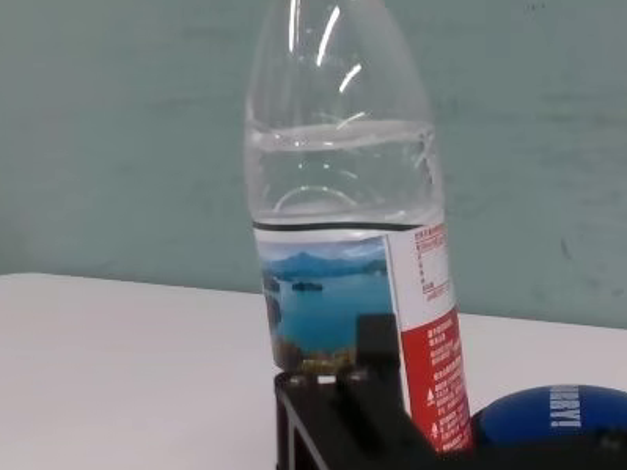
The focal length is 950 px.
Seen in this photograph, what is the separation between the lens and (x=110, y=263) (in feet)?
2.923

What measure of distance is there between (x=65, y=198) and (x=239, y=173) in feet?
0.802

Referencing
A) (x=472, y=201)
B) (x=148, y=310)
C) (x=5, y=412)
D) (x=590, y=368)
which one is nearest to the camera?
(x=590, y=368)

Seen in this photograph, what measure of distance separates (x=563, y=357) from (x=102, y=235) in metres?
0.500

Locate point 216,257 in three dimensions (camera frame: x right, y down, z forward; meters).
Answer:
(-0.081, 0.018, 0.791)

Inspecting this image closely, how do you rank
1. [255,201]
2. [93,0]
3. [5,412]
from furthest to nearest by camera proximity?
[93,0] > [5,412] > [255,201]

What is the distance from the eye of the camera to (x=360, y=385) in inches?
5.75

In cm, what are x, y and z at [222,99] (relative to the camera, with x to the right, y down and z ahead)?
(-7.2, -10.6, 74.5)

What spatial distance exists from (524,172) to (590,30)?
95 mm

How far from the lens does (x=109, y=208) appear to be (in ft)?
2.867

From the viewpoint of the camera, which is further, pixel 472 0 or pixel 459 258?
pixel 459 258

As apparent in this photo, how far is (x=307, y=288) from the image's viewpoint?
11.28 inches

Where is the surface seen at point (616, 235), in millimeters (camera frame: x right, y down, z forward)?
(177, 0, 550)

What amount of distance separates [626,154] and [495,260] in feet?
0.373

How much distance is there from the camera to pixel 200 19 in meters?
0.742

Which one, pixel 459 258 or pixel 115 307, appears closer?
pixel 459 258

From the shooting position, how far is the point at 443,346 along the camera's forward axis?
0.299 meters

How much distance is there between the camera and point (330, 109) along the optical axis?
28.3cm

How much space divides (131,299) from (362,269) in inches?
21.42

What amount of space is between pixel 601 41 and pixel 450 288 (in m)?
0.284

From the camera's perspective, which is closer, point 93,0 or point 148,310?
point 148,310

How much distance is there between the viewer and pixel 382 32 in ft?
0.966

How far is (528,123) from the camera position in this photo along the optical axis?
0.572 meters
